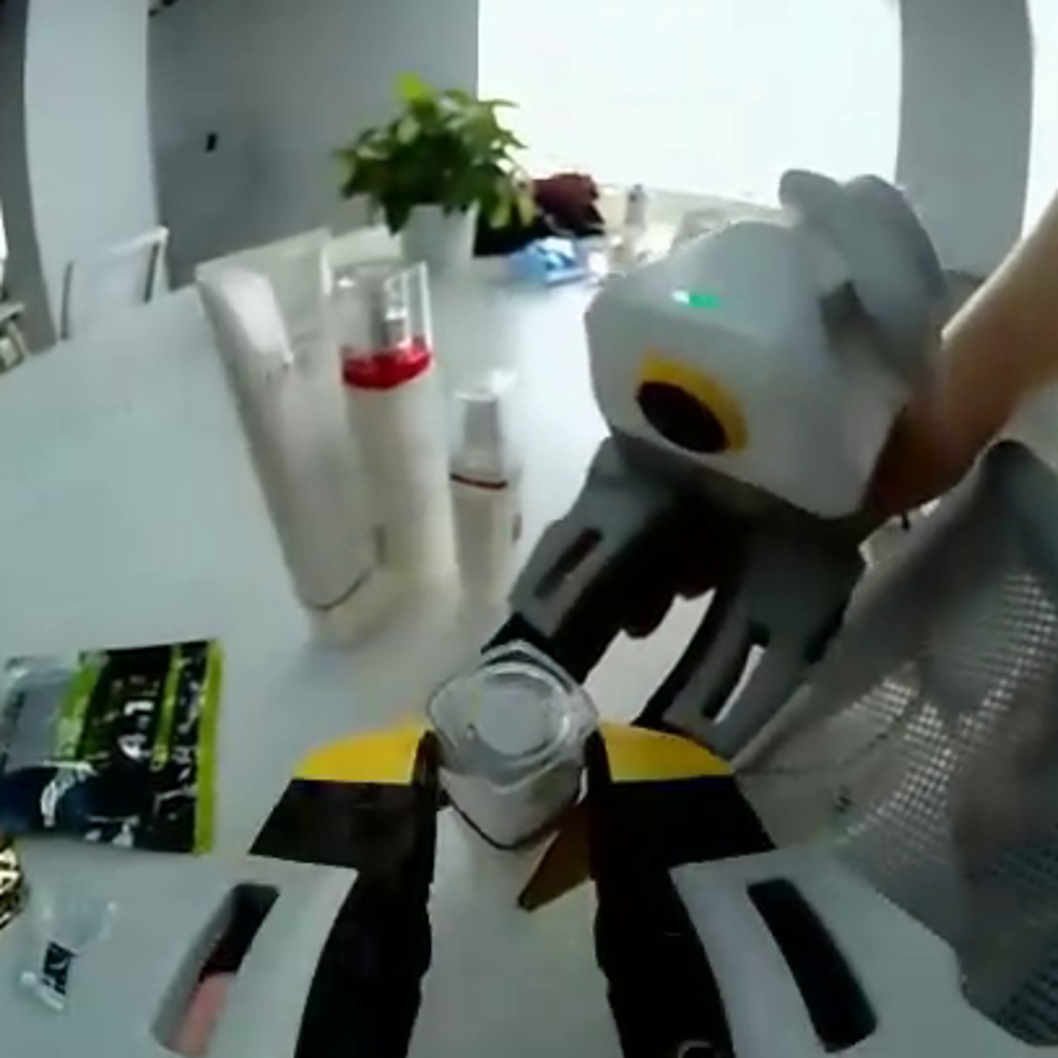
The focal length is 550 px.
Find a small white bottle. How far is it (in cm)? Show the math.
Position in the image: (482, 451)
Edge pixels: (451, 484), (521, 484)
Span in pixels = 521 - 451 = 70 px
Actual span ≈ 3.0 cm
Distance = focal length · actual span / span in pixels = 550 · 3.0 / 70 = 23.6 cm
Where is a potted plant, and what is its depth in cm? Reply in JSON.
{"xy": [435, 167], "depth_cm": 81.1}
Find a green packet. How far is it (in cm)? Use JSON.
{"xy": [102, 749], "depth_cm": 19.2}
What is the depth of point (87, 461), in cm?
41.7
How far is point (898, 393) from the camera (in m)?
0.10
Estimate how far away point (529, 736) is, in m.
0.10
